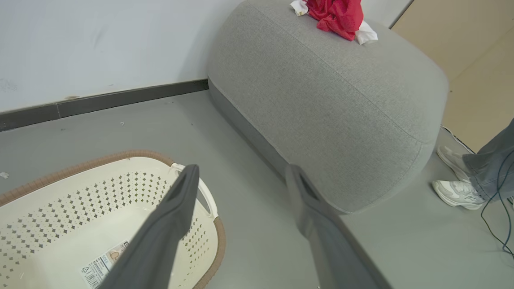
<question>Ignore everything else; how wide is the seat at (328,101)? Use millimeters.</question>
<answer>353</answer>
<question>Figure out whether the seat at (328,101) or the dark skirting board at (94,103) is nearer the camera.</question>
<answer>seat</answer>
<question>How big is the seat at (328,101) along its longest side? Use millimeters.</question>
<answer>534</answer>
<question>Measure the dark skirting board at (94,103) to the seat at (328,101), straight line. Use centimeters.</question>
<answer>53.1</answer>
